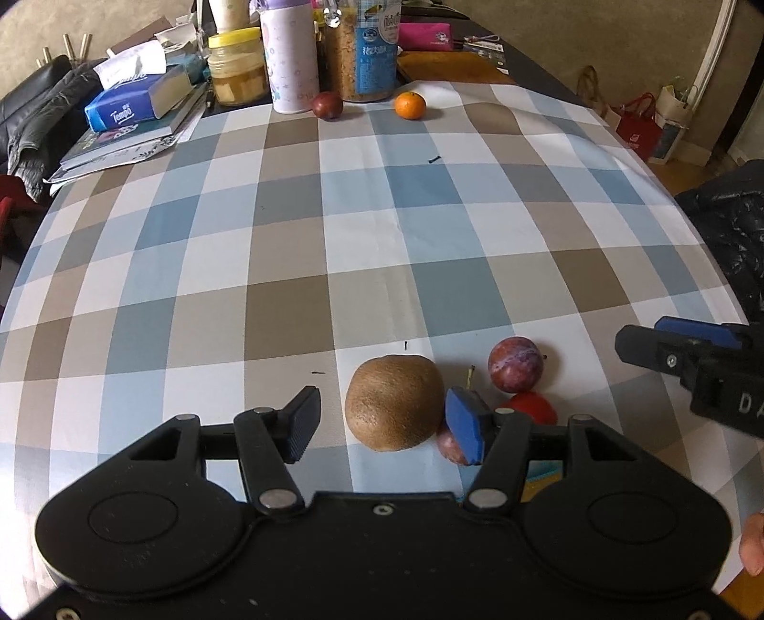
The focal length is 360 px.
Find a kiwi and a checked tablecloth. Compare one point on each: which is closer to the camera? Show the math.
Kiwi: pixel (394, 400), depth ≈ 17.5 cm
Checked tablecloth: pixel (382, 247), depth ≈ 28.6 cm
Compare the depths: 17.5 < 28.6
Closer: kiwi
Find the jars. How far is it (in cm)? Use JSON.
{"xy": [367, 53], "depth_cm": 35.2}
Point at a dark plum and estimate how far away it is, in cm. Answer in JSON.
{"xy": [327, 106], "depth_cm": 37.1}
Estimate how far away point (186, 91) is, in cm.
42.4
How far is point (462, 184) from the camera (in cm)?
33.3
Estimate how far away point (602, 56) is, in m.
1.259
